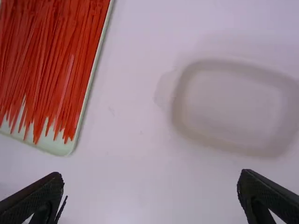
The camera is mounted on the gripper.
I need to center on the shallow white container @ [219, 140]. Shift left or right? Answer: Right
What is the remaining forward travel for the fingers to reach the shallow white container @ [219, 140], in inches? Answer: 7.3 in
